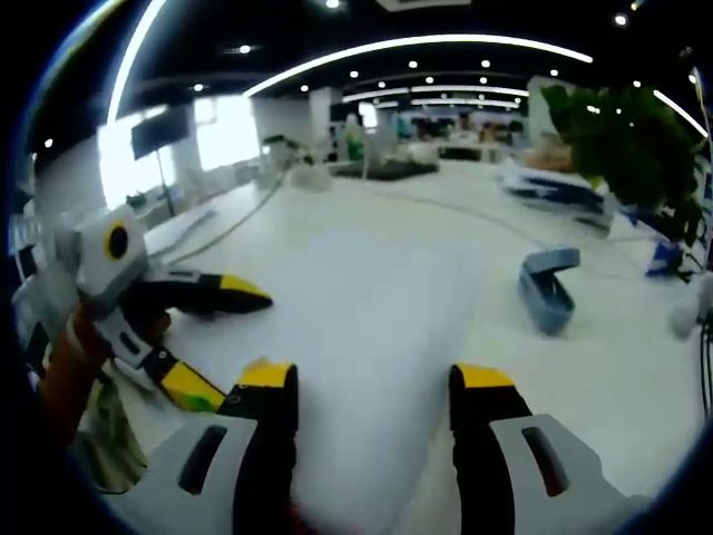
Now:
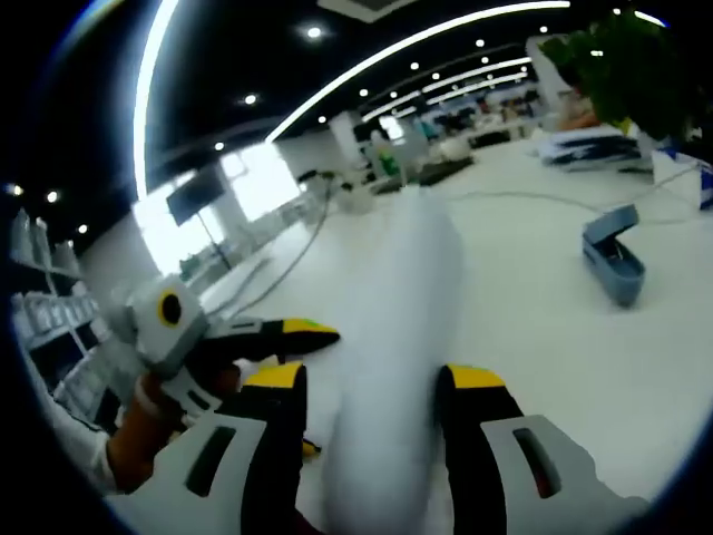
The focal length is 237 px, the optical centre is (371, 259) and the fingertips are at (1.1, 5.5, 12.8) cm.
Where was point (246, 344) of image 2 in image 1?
[180, 294]
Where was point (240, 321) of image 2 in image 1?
[178, 269]
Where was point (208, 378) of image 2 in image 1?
[141, 322]
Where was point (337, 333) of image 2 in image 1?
[270, 299]
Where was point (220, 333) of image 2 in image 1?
[157, 277]
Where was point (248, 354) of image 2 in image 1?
[181, 305]
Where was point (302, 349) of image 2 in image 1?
[235, 308]
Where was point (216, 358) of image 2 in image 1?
[151, 303]
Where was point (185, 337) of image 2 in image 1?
[124, 274]
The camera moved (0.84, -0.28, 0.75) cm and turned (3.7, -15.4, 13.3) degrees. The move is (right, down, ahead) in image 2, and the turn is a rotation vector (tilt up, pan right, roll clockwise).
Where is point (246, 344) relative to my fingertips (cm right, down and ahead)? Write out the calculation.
In image 1: (180, 294)
Lens distortion: too large to triangulate
Depth by eye ~ 17.9 cm
Right of the camera ~ -11.0 cm
Down from the camera ~ 7.6 cm
From the fingertips = (right, down, depth) - fingertips = (-11.0, 7.6, 17.9) - (1.1, 5.5, 12.8) = (-12.1, 2.1, 5.1) cm
Between the fingers? no
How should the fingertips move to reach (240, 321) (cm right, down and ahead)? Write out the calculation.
In image 1: (178, 269)
Lens distortion: too large to triangulate
Depth by eye ~ 19.5 cm
Right of the camera ~ -12.5 cm
Down from the camera ~ 5.9 cm
From the fingertips = (right, down, depth) - fingertips = (-12.5, 5.9, 19.5) - (1.1, 5.5, 12.8) = (-13.6, 0.4, 6.7) cm
Between the fingers? no
